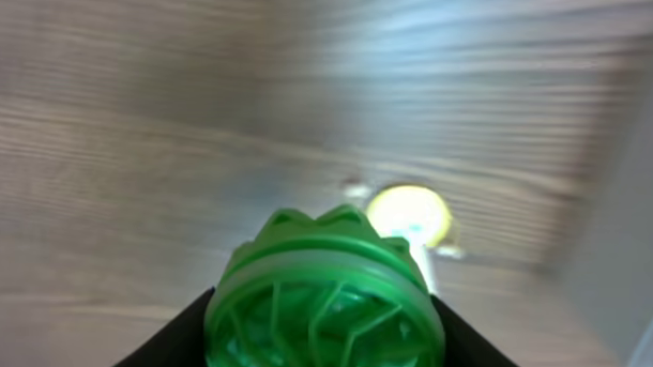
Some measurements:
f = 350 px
* **camera-to-point column 509, row 227 distance (mm):** 261
* **point column 92, row 11 vs point column 572, row 198 closest:** point column 92, row 11
* **measured depth of point column 214, row 283 (mm):** 282
* **distance from camera to point column 360, row 157 (mm):** 241
* **point column 41, row 109 z-depth (mm):** 230
* **Euclidean distance point column 92, row 11 to point column 557, row 55 (mm):** 287
